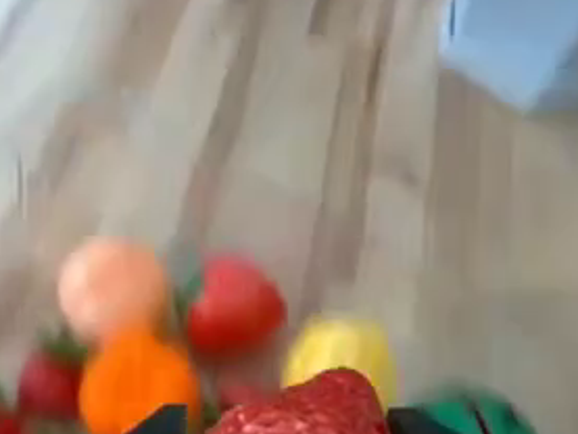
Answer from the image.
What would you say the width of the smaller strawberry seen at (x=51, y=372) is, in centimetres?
2.6 cm
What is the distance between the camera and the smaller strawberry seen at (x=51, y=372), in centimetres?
29.7 cm
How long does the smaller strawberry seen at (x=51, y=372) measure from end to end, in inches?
1.5 in
